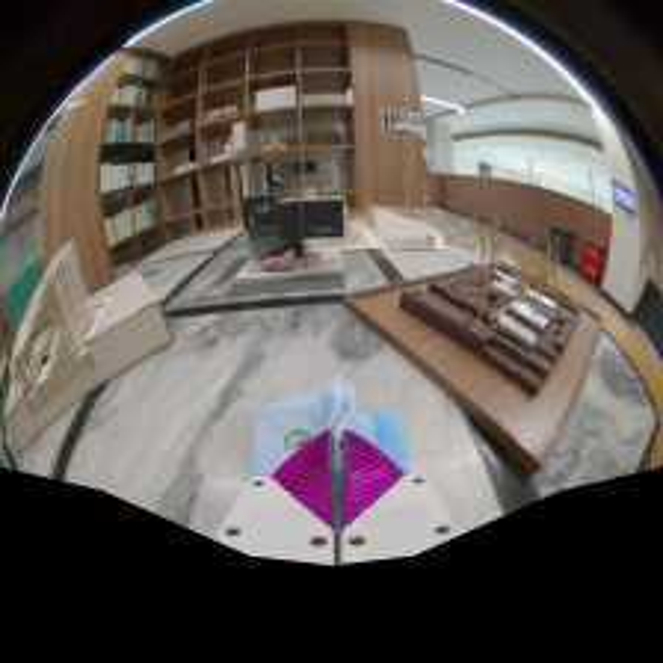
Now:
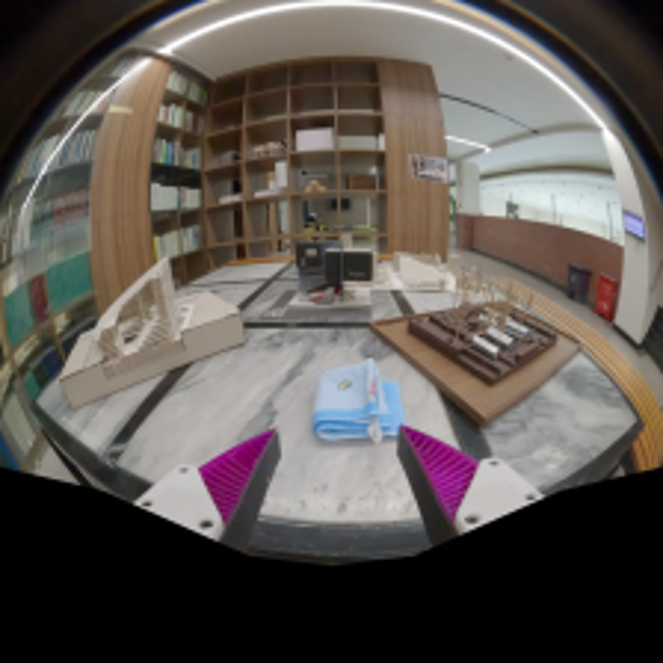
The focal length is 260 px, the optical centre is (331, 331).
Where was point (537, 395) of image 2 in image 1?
[581, 400]
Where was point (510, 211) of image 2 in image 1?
[483, 171]
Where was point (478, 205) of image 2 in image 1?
[450, 164]
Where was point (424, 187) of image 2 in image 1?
[396, 142]
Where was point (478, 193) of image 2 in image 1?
[450, 153]
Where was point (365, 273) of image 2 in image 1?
[334, 228]
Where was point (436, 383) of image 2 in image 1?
[458, 399]
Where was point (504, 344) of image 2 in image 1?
[539, 328]
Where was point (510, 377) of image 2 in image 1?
[551, 378]
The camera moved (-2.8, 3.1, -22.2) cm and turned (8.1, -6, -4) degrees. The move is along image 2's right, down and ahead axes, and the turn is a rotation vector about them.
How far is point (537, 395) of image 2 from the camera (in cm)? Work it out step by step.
Match in image 1: (581, 400)
Lens distortion: too large to triangulate
Depth ≈ 39.2 cm
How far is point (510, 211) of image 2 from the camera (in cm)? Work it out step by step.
Match in image 1: (483, 171)
Lens distortion: too large to triangulate
Depth ≈ 512.6 cm
